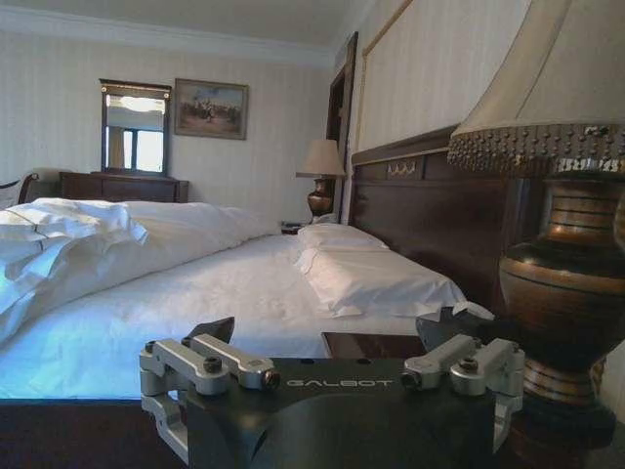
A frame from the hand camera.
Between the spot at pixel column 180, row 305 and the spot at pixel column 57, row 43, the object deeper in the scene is the spot at pixel column 57, row 43.
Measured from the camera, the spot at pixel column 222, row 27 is 4.0m away.
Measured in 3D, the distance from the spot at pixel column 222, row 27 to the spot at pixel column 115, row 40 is 1.2m.
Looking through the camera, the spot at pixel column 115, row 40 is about 4.1m away.
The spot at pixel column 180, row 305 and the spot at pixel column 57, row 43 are 4.4m apart.
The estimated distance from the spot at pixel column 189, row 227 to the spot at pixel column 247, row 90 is 3.1m.
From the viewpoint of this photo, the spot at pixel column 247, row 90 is 4.4m away.
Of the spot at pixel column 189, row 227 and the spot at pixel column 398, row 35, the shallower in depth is the spot at pixel column 189, row 227.
